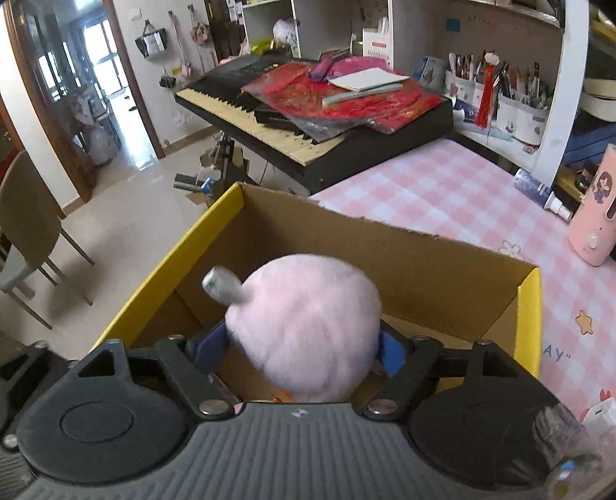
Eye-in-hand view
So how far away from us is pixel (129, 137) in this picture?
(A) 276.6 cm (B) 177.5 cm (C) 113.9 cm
A
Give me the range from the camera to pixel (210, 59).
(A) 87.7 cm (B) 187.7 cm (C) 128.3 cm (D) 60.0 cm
B
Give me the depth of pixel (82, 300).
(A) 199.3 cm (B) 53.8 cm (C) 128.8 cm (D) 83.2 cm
C
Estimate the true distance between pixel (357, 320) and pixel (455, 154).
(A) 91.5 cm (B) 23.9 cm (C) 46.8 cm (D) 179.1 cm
C
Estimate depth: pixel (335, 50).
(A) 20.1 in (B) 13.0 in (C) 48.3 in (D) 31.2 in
D
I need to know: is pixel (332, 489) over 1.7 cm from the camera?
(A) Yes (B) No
A
